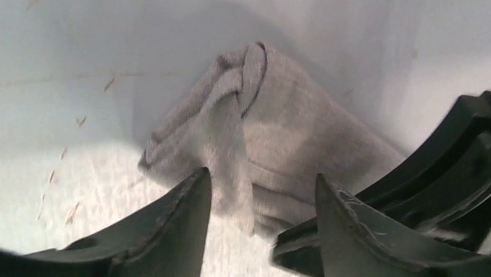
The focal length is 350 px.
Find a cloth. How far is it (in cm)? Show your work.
Location: (259, 126)
Edge pixels: (217, 214), (324, 91)
Apparent span = sqrt((324 - 217)^2 + (214 - 91)^2) = 163 px
True span: about 8.1 cm
Depth = focal length * true span / apparent span = 350 * 8.1 / 163 = 17.4 cm
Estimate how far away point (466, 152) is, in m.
0.130
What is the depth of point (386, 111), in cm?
22.8
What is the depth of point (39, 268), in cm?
4.2
